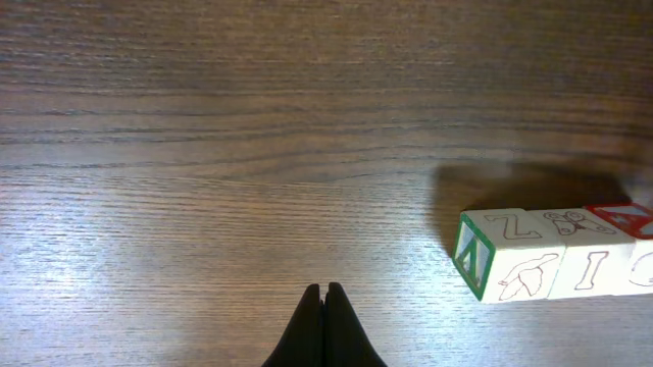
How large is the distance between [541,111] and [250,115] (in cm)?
12.1

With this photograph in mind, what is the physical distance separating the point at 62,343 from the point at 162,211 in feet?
0.314

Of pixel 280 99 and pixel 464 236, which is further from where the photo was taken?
pixel 464 236

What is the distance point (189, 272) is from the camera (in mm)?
155

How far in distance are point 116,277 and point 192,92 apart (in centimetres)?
9.6

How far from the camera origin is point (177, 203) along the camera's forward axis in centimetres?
14.0

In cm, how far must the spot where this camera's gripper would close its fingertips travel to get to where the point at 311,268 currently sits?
6.6

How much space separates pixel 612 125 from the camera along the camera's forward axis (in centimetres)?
14.5

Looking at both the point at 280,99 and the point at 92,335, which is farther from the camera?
the point at 92,335

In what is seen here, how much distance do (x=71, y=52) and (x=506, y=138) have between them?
0.558ft

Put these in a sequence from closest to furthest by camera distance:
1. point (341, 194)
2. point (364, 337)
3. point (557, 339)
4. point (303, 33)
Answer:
1. point (364, 337)
2. point (303, 33)
3. point (341, 194)
4. point (557, 339)

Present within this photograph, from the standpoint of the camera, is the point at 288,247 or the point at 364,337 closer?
the point at 364,337

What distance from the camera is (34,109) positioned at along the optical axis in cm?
11.9

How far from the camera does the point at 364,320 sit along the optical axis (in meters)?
0.179

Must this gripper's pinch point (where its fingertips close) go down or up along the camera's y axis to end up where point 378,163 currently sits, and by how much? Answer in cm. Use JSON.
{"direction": "up", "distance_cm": 4.3}

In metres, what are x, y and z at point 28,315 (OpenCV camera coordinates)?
(-0.142, 0.062, 0.156)

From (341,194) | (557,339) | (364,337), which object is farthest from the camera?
(557,339)

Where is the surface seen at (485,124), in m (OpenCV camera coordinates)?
(0.067, -0.025, 0.139)

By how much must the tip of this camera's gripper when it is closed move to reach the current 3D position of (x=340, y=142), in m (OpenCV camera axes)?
(0.006, -0.051, 0.041)

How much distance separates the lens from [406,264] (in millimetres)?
166

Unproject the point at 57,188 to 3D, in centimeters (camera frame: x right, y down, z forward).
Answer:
(-10.9, 0.2, 13.2)

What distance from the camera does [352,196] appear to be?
147 millimetres

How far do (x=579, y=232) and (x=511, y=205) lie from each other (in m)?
0.028

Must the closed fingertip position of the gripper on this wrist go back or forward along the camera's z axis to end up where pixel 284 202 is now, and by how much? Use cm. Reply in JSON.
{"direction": "forward", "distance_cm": 4.9}

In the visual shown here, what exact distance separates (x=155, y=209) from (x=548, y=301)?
0.213m

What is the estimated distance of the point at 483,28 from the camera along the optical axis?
12.3cm

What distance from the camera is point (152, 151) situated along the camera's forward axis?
130mm
